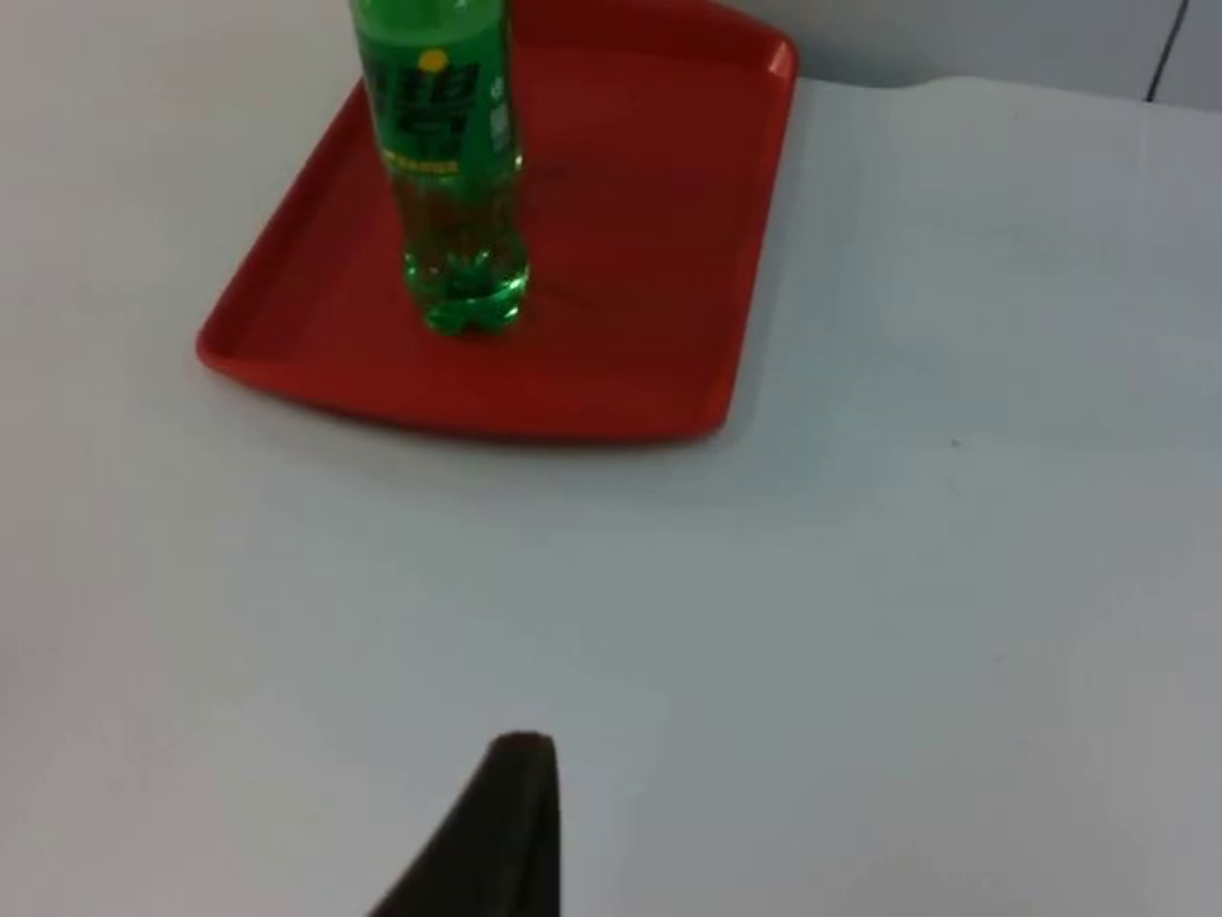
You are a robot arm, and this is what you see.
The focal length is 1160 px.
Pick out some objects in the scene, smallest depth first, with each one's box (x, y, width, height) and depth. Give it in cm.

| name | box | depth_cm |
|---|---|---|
| green plastic bottle | [349, 0, 180, 334] | 46.2 |
| red tray | [197, 0, 599, 441] | 68.3 |

